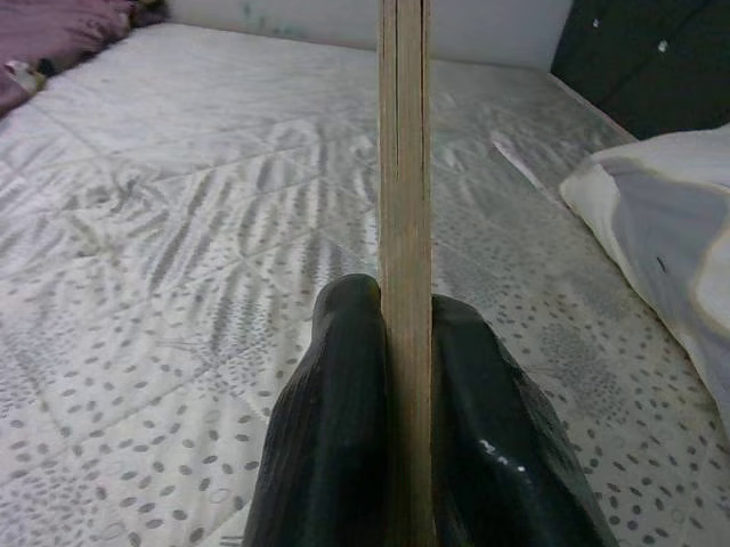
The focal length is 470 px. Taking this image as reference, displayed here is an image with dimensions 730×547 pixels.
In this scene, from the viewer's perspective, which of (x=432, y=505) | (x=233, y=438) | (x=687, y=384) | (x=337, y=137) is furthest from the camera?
(x=337, y=137)

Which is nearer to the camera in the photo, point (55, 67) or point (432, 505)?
point (432, 505)

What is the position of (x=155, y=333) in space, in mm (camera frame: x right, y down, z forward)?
(-167, 47, 368)

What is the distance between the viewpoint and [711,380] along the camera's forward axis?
0.36m

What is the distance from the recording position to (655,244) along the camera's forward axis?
0.46 meters

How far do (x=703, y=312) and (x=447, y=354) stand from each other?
0.40 m

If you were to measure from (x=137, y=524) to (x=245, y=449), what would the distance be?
0.07 meters

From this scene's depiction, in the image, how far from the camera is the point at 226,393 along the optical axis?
0.33 meters

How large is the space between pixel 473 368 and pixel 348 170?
0.61 meters

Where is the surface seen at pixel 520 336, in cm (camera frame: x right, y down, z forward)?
(14.0, 5.8, 42.5)

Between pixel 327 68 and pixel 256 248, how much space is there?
711 millimetres

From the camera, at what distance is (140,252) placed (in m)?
0.45

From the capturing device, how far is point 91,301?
0.39 m

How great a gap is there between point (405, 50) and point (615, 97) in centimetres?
110.0

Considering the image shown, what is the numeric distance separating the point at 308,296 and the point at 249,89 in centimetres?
58.7

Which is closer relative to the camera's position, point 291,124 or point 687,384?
point 687,384

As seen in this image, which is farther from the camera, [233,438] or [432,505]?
[233,438]

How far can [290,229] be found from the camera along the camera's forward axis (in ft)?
1.68

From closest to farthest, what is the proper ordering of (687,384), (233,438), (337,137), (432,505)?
(432,505), (233,438), (687,384), (337,137)

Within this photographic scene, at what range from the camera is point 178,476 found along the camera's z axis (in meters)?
0.28

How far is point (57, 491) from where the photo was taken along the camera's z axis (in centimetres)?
26.8

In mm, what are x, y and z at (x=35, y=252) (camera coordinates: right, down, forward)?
(-305, -20, 429)

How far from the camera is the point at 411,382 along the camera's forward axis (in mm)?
73
